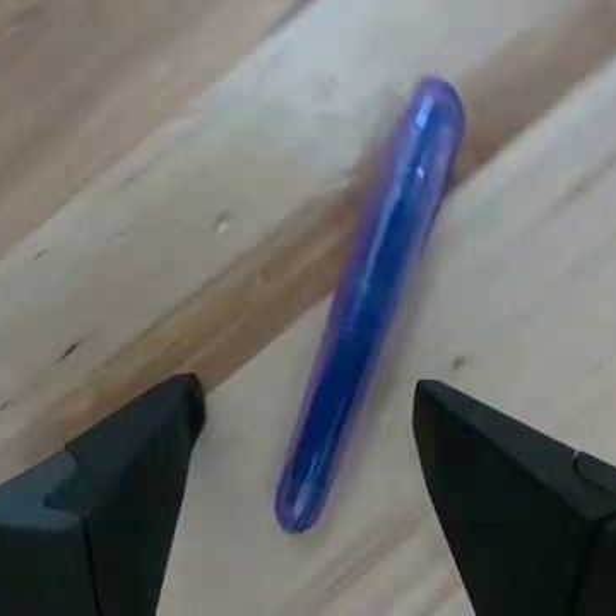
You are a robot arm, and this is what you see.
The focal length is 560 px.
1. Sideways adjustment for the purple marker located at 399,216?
Right 0.4 in.
